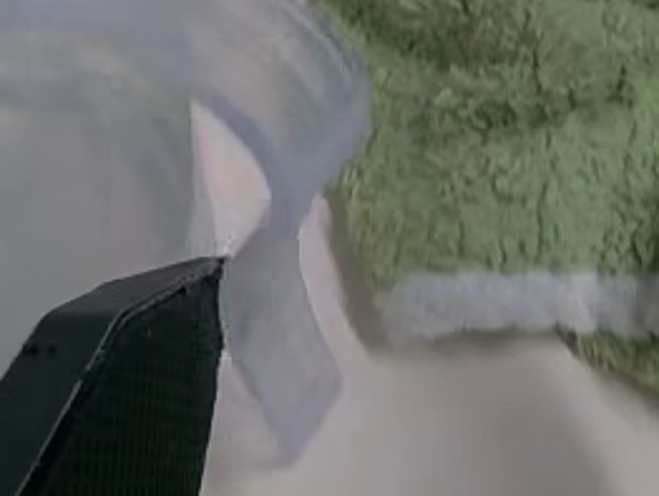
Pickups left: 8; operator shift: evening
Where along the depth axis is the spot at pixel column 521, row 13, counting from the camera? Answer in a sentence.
Its depth is about 17.3 cm.
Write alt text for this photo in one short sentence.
A dark gripper finger points toward a greyish, curved object beside a fluffy green cloth on a pale surface.
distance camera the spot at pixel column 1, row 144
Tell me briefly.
Estimated at 19.6 cm.
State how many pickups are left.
8 pickups
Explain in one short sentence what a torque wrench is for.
It tightens a bolt or nut to a chosen amount of turning force.
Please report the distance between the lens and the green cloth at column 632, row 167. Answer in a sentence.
I'd say 16.3 cm.
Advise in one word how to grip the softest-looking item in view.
Gently
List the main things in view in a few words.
green fluffy cloth, greyish curved object, dark gripper finger, pale surface
